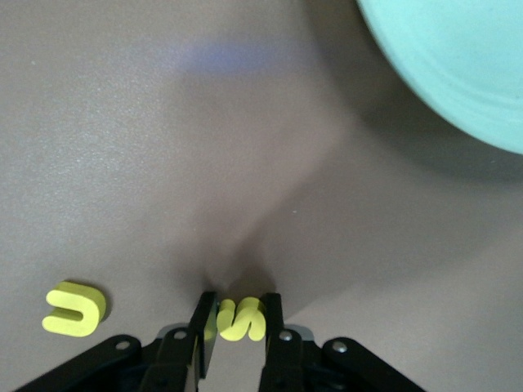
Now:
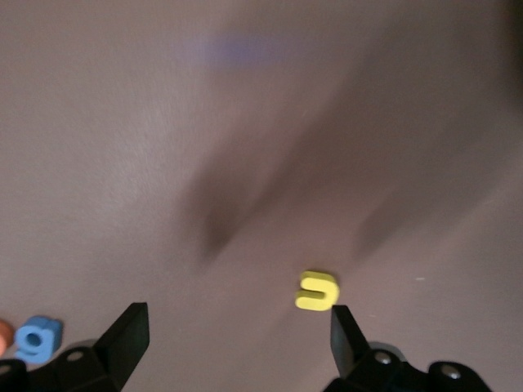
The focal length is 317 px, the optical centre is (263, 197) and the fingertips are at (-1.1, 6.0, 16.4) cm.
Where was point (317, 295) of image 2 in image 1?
[71, 314]
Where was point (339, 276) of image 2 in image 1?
[108, 291]
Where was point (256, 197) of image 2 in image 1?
out of view
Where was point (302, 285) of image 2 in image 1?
[49, 300]
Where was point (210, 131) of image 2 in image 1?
out of view
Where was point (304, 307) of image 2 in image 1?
[54, 330]
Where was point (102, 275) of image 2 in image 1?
out of view
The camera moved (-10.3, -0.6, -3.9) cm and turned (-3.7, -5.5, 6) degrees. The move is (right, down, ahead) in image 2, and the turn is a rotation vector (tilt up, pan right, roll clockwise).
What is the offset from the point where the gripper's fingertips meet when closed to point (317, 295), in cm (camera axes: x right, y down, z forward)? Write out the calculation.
Match in image 1: (71, 314)
Lens distortion: small
Corrected for the turn = (71, 314) rotated by (3.7, 5.5, -6) degrees = (125, 303)
Parallax in x = 125 − 317 = -192 px
Pixels from centre = 125 − 263 = -138 px
Depth = (focal length × move right − pixels from centre × move ahead) ÷ parallax = (317 × (-10.3) − (-138) × (-3.9)) ÷ (-192) = (-3265.1 − 538.2) ÷ (-192) = -3803.3 ÷ (-192) = 19.8 cm
Right of the camera = (x − centre x) × depth ÷ focal length = (317 − 263) × 19.8 ÷ 317 = 3.4 cm
Down from the camera = (y − centre y) × depth ÷ focal length = (295 − 197) × 19.8 ÷ 317 = 6.1 cm
From the fingertips = (right, down, depth) − fingertips = (3.4, 6.1, 19.8) − (-1.1, 6.0, 16.4) = (4.5, 0.1, 3.4) cm
Between the fingers? no
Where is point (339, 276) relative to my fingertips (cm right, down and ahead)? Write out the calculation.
Match in image 1: (108, 291)
Lens distortion: small
Corrected for the turn = (108, 291) rotated by (3.7, 5.5, -6) degrees = (155, 279)
Parallax in x = 155 − 339 = -184 px
Pixels from centre = 155 − 263 = -108 px
Depth = (focal length × move right − pixels from centre × move ahead) ÷ parallax = (317 × (-10.3) − (-108) × (-3.9)) ÷ (-184) = (-3265.1 − 421.2) ÷ (-184) = -3686.3 ÷ (-184) = 20.0 cm
Right of the camera = (x − centre x) × depth ÷ focal length = (339 − 263) × 20.0 ÷ 317 = 4.8 cm
Down from the camera = (y − centre y) × depth ÷ focal length = (276 − 197) × 20.0 ÷ 317 = 5.0 cm
From the fingertips = (right, down, depth) − fingertips = (4.8, 5.0, 20.0) − (-1.1, 6.0, 16.4) = (5.9, -1.0, 3.6) cm
Between the fingers? no
